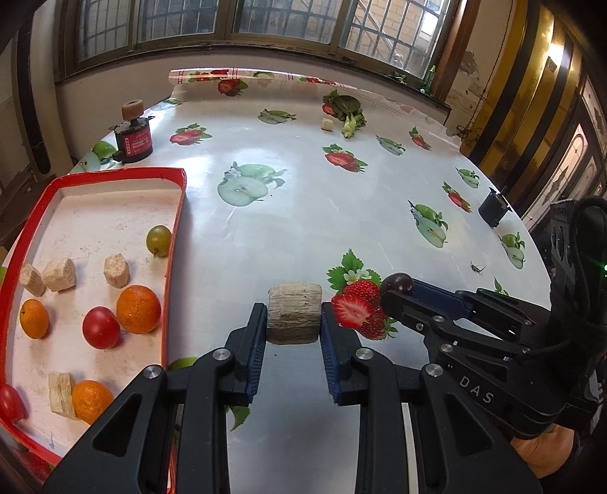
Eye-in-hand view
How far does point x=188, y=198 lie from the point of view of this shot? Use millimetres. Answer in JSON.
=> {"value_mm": 250}
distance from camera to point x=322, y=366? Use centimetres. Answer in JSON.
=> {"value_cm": 16.5}
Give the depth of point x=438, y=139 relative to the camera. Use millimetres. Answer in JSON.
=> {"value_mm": 577}
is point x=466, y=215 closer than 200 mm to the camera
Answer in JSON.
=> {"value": false}
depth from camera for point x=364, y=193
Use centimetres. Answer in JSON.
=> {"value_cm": 31.5}
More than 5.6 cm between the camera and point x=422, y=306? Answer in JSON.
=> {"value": true}
